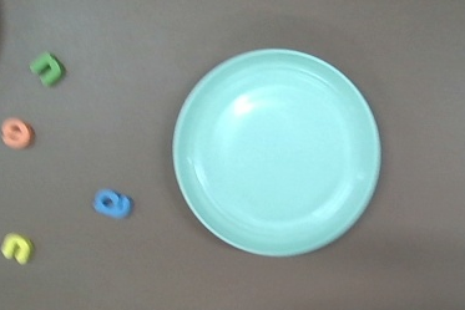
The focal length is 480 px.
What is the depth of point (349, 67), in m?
0.481
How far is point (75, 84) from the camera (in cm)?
47.0
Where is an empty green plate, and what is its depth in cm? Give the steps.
Position in the image: (276, 151)
Endpoints: (202, 78), (351, 226)
Size in the image = sqrt((351 - 202)^2 + (226 - 78)^2) = 210 px
Physical size ≈ 20.3 cm
Distance from the camera = focal length * physical size / size in the image = 480 * 20.3 / 210 = 46.4 cm
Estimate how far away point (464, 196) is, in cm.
51.1
